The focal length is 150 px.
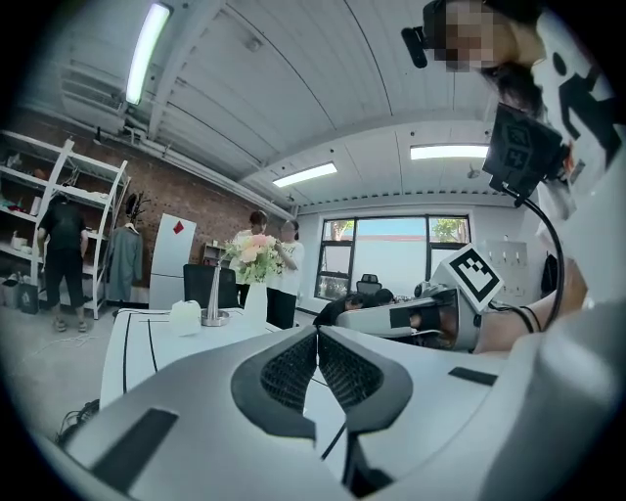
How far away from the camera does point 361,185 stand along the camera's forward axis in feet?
9.100

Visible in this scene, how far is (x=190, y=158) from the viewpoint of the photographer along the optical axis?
213.0cm

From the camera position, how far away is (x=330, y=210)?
3.664 metres

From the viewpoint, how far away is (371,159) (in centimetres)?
201.4

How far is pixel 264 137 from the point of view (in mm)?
1821

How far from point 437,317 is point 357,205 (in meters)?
3.451

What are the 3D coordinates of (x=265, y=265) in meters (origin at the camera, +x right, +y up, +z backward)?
(-0.147, -0.039, -0.426)

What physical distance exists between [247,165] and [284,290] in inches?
98.44

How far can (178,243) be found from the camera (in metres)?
1.659

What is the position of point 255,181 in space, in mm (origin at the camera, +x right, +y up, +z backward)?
(-1338, 1612, -3032)

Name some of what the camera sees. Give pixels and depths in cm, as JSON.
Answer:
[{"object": "flowers", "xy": [256, 250], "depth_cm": 40.1}]

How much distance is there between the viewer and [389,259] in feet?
9.965

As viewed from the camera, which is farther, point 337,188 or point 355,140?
point 337,188

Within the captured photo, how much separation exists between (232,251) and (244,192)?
2961 mm

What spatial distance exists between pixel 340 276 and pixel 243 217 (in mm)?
2723

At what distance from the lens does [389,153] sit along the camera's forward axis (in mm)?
1801

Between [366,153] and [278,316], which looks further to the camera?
[366,153]

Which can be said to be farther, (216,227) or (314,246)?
(314,246)
